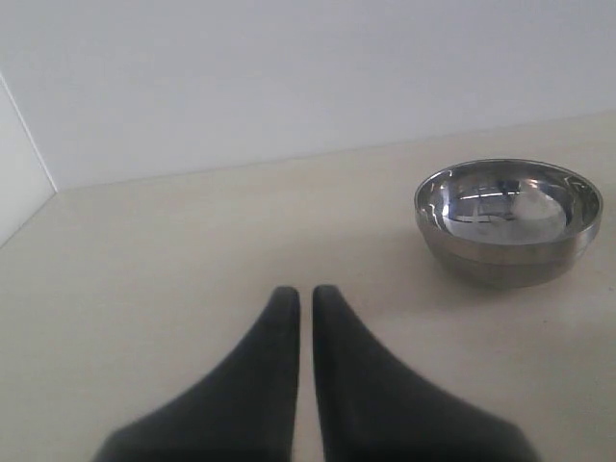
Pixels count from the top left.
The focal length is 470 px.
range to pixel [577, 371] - 31.8 centimeters
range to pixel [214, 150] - 70.9 centimeters
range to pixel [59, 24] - 61.1 centimeters
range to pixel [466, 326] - 36.7 centimeters
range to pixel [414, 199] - 51.2 centimeters
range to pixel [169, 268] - 50.5 centimeters
